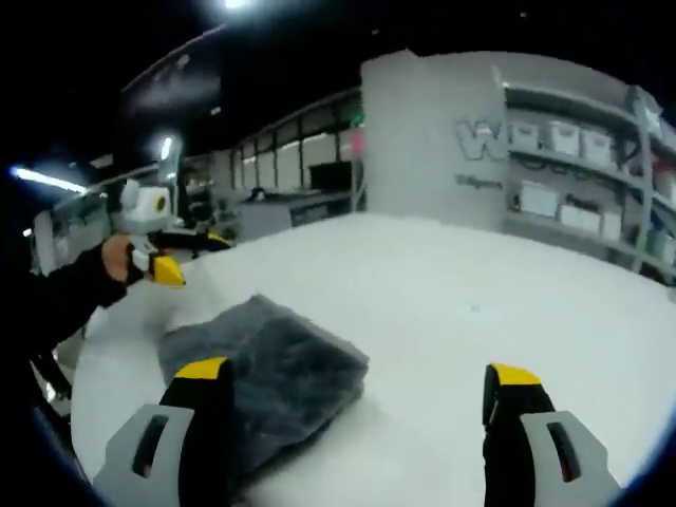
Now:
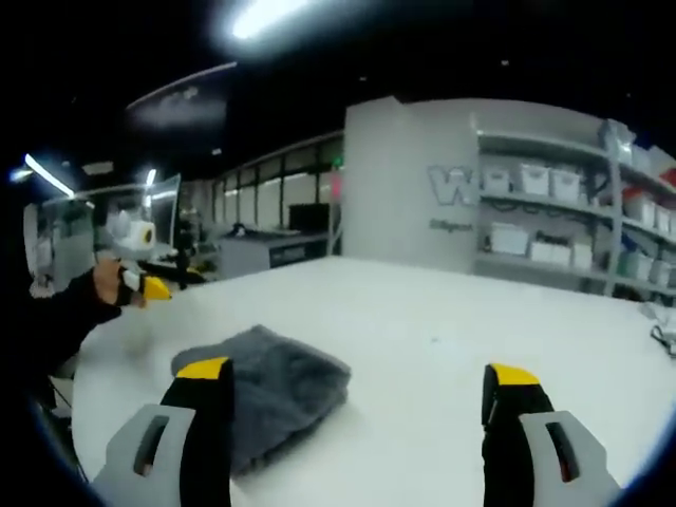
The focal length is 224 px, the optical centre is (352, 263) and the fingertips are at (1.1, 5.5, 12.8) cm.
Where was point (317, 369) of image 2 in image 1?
[328, 361]
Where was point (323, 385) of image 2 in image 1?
[334, 383]
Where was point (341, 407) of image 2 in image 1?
[357, 402]
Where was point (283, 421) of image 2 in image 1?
[282, 431]
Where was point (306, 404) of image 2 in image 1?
[309, 410]
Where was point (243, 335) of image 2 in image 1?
[249, 308]
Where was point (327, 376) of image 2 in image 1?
[340, 371]
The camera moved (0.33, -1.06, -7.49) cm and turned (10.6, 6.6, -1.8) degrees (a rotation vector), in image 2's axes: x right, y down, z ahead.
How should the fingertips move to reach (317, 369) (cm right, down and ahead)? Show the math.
In image 1: (328, 361)
Lens distortion: too large to triangulate
Depth by eye ~ 22.1 cm
Right of the camera ~ -3.8 cm
Down from the camera ~ 11.5 cm
From the fingertips = (right, down, depth) - fingertips = (-3.8, 11.5, 22.1) - (1.1, 5.5, 12.8) = (-4.9, 6.0, 9.3) cm
Between the fingers? no
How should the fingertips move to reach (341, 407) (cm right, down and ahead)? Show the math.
In image 1: (357, 402)
Lens distortion: too large to triangulate
Depth by eye ~ 23.2 cm
Right of the camera ~ -1.3 cm
Down from the camera ~ 17.5 cm
From the fingertips = (right, down, depth) - fingertips = (-1.3, 17.5, 23.2) - (1.1, 5.5, 12.8) = (-2.4, 12.0, 10.4) cm
Between the fingers? no
